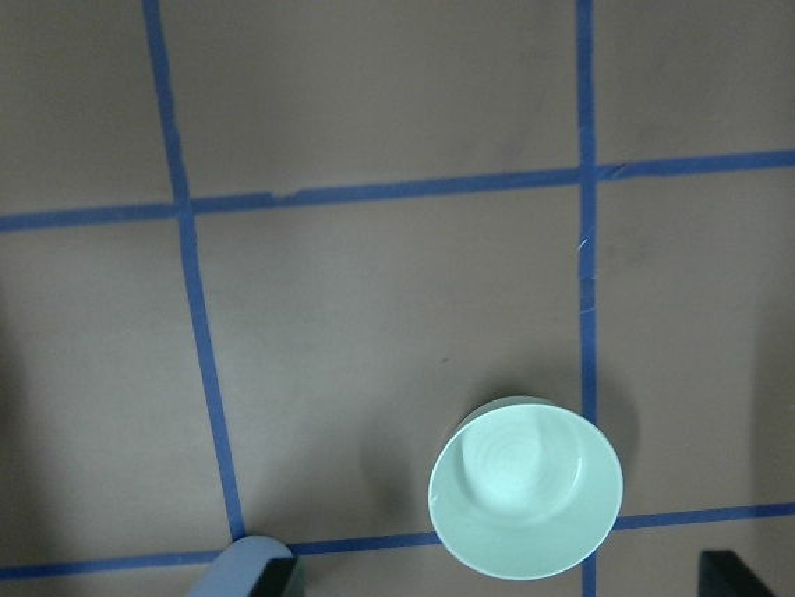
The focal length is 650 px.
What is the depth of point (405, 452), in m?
0.436
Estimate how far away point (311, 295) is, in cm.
40.7
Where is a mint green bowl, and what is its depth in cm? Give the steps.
Location: (525, 491)
Edge pixels: (450, 441), (601, 542)
Apparent span = √((601 − 450)² + (542 − 441)²) = 182 px
Real span ≈ 11.4 cm
Distance from the camera = focal length × real span ÷ apparent span = 650 × 11.4 ÷ 182 = 40.7 cm
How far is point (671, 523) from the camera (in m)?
0.455
